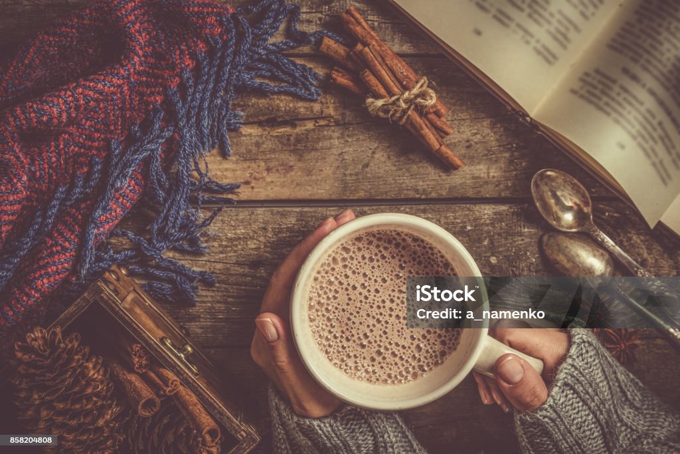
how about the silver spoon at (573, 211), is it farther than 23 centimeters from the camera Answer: yep
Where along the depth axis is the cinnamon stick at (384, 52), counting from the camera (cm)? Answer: 36.2 centimeters
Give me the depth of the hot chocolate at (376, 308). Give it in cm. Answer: 33.6 centimeters
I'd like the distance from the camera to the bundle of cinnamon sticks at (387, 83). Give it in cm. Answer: 36.0 centimeters
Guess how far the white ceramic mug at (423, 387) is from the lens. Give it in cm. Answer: 31.8 centimeters
